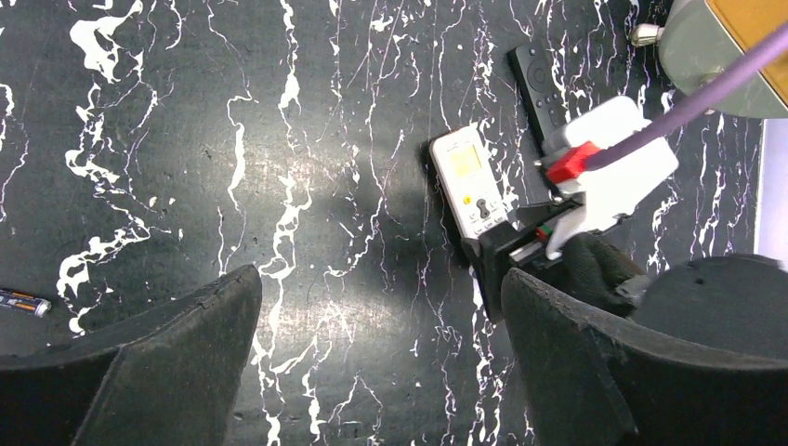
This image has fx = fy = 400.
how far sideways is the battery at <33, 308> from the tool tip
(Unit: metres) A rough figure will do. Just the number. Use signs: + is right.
-0.21
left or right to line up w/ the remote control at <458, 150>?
right
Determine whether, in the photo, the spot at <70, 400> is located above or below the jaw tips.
below
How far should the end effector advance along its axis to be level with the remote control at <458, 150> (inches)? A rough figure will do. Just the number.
8
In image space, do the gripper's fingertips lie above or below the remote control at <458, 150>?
below
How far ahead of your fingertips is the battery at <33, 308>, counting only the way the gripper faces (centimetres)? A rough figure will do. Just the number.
3
